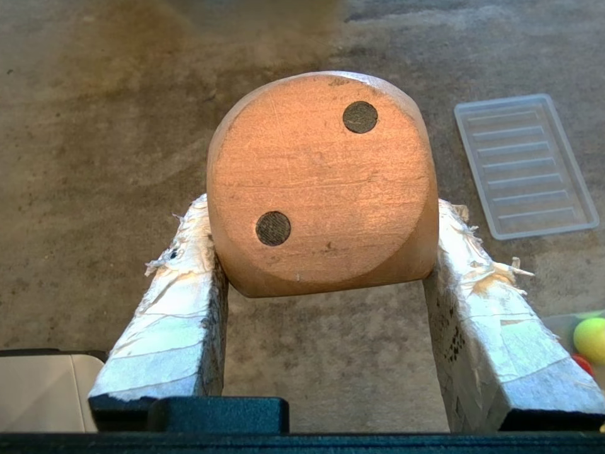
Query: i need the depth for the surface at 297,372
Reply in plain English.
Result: I'd estimate 62.9 centimetres.
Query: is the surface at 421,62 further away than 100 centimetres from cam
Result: no
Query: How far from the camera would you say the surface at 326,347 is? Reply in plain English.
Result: Around 64.0 centimetres.
